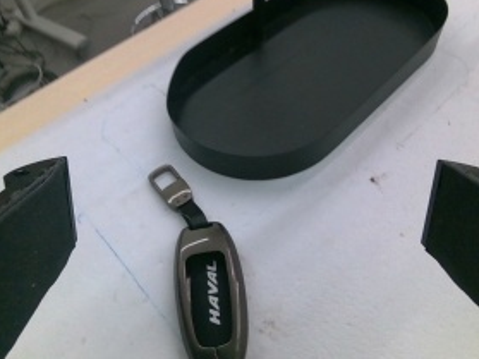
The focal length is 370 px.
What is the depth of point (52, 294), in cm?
24.6
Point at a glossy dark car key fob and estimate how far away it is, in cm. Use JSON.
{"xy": [210, 279], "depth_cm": 22.4}
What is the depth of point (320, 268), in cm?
23.6
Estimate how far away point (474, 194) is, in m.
0.081
